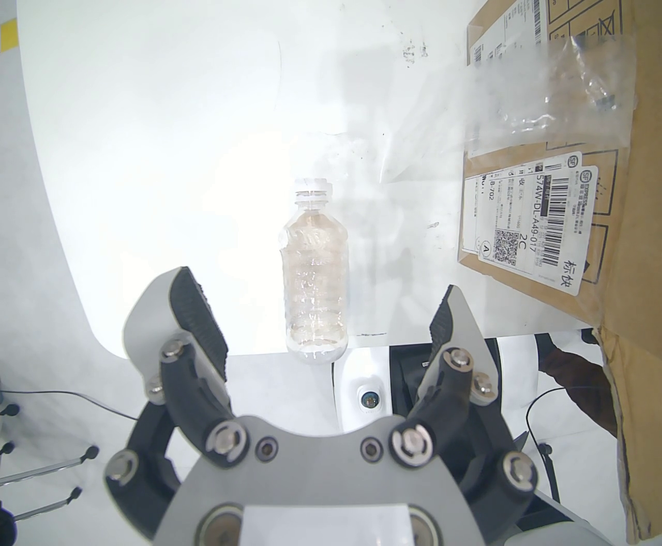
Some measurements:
Is pixel (236, 377) out past 20 inches from the camera? Answer yes or no.
yes
Give the depth of pixel (231, 259) relative to the camera. (Unit: inches) Reply in plain English.
I'd estimate 11.1 inches.
I'm trying to figure out how much farther back pixel (299, 342) is than pixel (527, 131). Any idea, in inches? Reply in plain English.
Pixel (299, 342) is farther by 3.7 inches.
How far from the camera would you say pixel (265, 325) is, in inches? Reply in plain English.
It's about 12.0 inches away.
Could you tell me how far apart pixel (527, 131) and pixel (265, 325) really are, in inches? Reply in plain English.
approx 12.1 inches
What distance separates pixel (250, 91) from the camera, in inches? Reply in plain English.
I'd estimate 9.1 inches.
